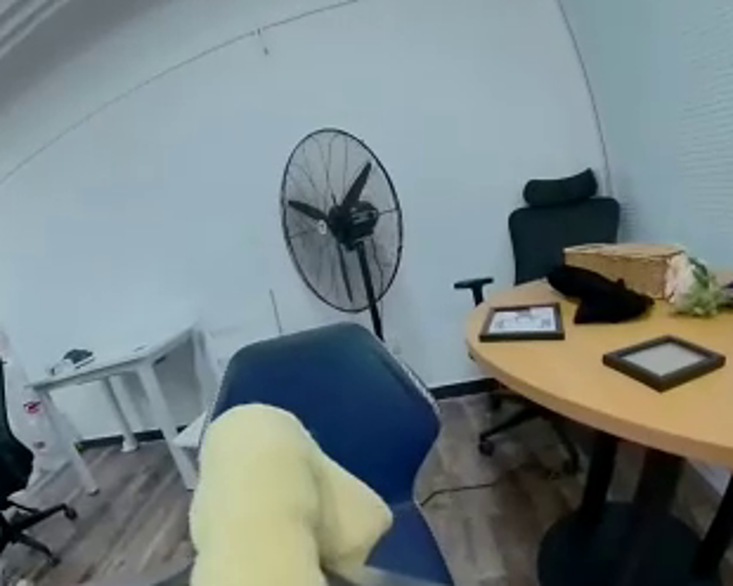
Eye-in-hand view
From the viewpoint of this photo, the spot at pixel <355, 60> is 1.695 m away.
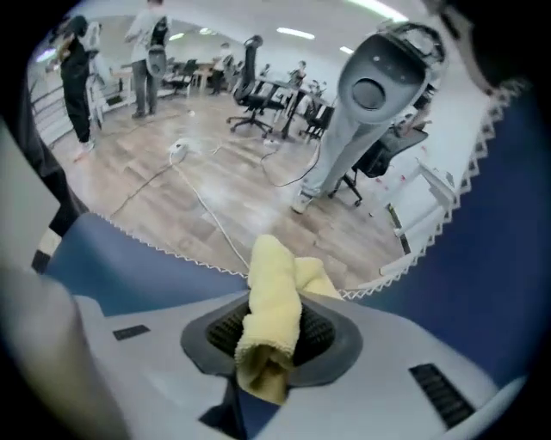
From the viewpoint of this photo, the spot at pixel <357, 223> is 1.015 m away.
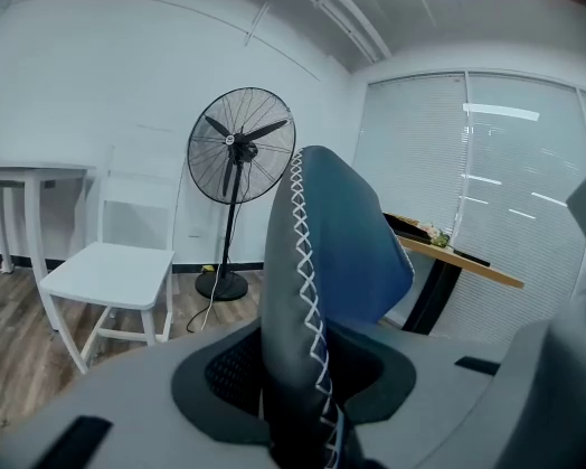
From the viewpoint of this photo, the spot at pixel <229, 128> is 0.930 m away.
